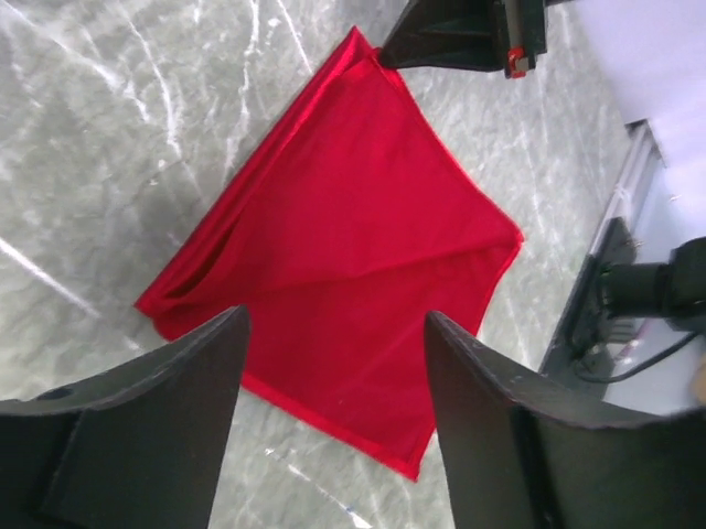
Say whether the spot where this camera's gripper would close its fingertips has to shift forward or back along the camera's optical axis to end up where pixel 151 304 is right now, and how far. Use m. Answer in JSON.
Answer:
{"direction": "forward", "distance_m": 0.067}

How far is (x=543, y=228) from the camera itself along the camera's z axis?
1.477ft

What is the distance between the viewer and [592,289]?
0.49 metres

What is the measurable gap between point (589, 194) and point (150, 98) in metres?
0.49

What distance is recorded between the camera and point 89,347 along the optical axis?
206mm

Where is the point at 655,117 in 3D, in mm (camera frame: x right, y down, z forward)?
(439, -216, 615)

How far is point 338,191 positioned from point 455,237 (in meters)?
0.12

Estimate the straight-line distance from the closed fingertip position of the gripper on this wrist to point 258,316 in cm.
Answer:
11.5

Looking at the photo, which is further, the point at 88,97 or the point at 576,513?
the point at 88,97

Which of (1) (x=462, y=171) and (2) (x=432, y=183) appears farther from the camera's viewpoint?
(1) (x=462, y=171)

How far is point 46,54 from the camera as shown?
0.20 metres

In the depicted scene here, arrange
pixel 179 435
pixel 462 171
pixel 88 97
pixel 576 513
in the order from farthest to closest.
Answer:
pixel 462 171 > pixel 88 97 > pixel 179 435 > pixel 576 513

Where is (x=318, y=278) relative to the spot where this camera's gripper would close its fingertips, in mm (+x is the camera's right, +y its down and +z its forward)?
(-16, -11, 131)

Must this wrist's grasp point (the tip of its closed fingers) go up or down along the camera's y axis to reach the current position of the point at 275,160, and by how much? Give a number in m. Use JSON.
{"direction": "up", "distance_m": 0.082}

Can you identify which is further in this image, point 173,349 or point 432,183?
point 432,183

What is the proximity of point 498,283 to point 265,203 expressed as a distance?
0.23 metres

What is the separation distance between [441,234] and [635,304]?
26.6cm

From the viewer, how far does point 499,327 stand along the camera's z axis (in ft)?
1.30

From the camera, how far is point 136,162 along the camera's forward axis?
222 mm

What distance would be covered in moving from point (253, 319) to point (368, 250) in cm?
9.8

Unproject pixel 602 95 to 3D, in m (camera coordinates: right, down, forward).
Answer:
(0.327, -0.224, 0.555)

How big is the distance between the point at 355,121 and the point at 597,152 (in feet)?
1.26

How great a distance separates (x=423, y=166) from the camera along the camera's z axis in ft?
1.12

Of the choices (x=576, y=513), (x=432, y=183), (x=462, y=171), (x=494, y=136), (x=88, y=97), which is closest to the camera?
(x=576, y=513)

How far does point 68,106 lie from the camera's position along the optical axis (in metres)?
0.21

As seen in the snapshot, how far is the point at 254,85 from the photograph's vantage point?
0.26 metres

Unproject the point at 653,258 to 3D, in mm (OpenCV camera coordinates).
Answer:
(437, -13, 617)
